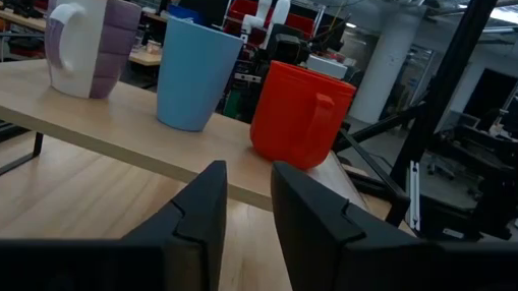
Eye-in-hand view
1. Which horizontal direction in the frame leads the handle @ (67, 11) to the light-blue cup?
right
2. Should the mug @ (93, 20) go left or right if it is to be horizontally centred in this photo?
right
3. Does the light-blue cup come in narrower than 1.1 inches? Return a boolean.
false
